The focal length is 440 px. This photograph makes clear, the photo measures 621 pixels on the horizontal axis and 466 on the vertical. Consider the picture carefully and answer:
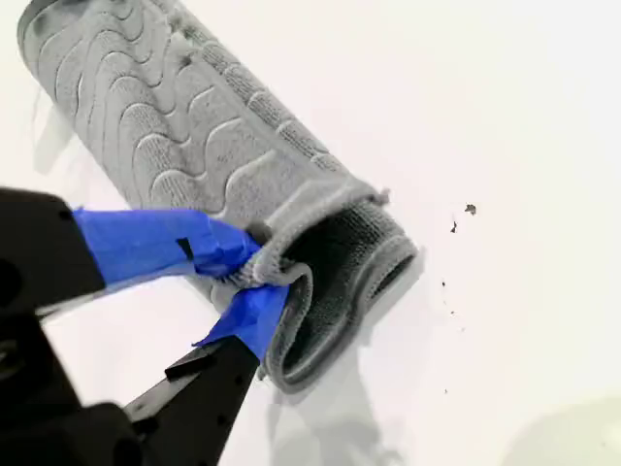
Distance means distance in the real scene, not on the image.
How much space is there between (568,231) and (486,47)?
0.230 feet

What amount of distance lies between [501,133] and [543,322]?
0.06 m

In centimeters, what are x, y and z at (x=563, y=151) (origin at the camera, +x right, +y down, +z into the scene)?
(7.9, -2.5, 13.9)

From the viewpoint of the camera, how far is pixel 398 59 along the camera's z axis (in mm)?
168

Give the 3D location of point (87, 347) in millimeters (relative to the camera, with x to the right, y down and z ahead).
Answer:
(-115, 58, 224)

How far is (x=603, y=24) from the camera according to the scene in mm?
137

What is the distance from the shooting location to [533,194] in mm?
141

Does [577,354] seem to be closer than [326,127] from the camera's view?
Yes

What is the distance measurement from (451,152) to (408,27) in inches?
2.10

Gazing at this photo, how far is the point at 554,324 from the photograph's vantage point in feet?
0.44

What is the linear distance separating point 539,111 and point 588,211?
36mm

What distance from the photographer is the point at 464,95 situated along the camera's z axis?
0.15 m

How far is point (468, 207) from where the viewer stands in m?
0.15

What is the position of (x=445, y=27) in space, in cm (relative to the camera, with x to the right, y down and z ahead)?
(4.9, -7.5, 16.2)

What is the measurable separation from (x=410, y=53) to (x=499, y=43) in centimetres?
3.1

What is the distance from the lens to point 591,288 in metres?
0.13

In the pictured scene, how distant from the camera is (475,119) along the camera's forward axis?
0.497 ft

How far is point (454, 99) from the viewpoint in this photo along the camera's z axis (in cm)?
15.6
